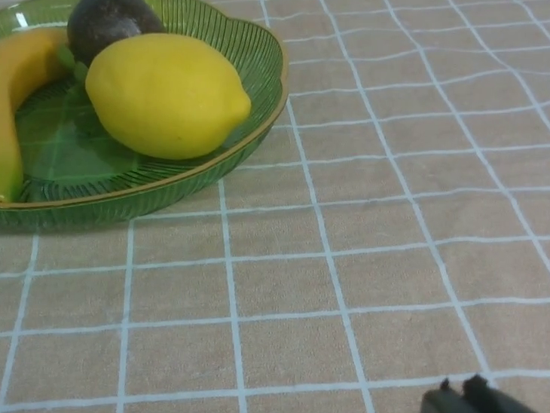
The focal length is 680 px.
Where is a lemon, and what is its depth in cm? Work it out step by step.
Location: (162, 83)
Opposite edges: (103, 126), (231, 64)
Apparent size = √((231 - 103)² + (126 - 64)²) = 142 px
True size ≈ 7.9 cm
Distance from the camera = focal length · true size / apparent size = 680 · 7.9 / 142 = 37.8 cm
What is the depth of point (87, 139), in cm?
41.6
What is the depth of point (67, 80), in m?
0.466
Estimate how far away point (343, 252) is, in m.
0.326
